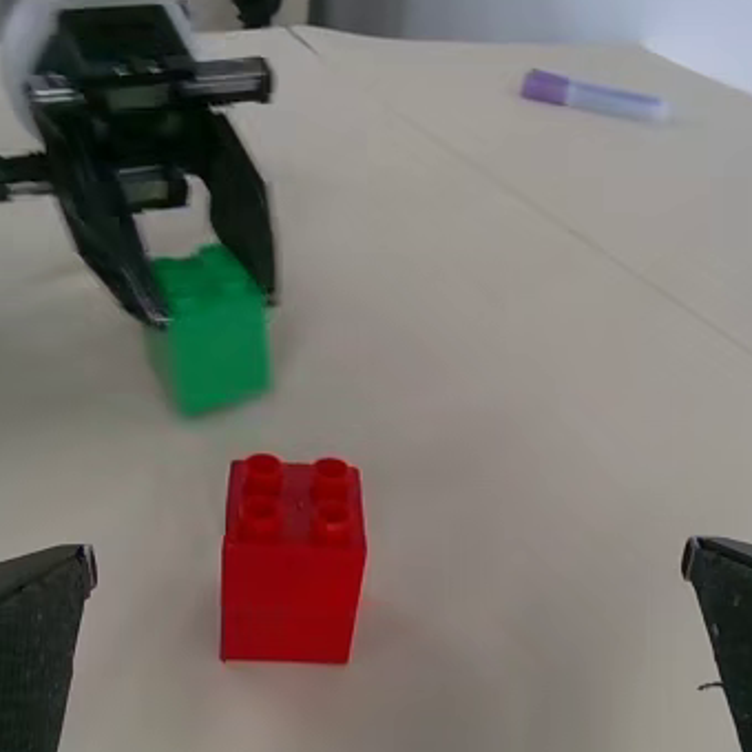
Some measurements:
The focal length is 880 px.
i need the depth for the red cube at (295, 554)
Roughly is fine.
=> Approximately 0.19 m.
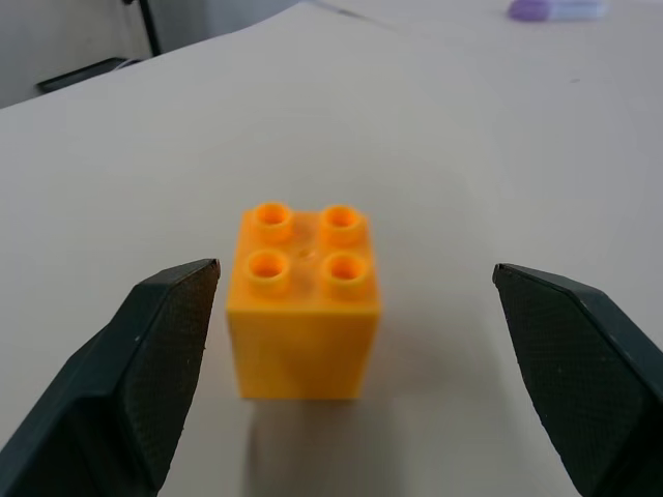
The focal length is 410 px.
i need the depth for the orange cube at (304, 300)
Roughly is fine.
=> Approximately 0.09 m.
